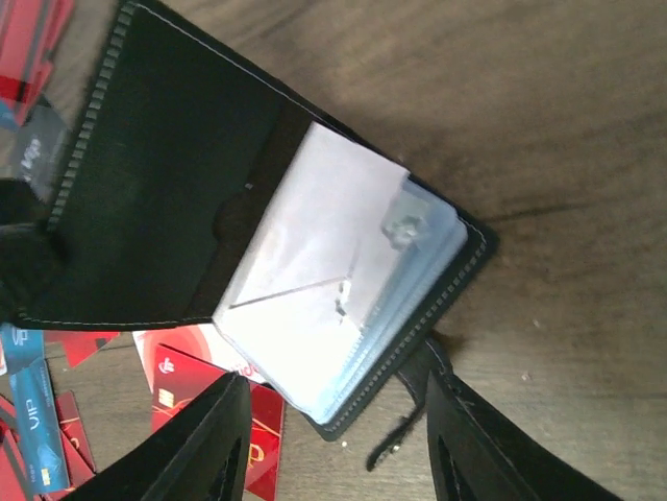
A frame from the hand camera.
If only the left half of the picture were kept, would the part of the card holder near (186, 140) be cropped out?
no

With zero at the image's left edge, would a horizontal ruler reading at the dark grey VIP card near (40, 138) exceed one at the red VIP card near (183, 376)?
no

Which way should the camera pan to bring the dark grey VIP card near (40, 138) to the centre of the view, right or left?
left

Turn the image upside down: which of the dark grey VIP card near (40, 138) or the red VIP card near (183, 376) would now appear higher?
the red VIP card

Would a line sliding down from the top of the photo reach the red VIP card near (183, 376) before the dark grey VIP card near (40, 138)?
no

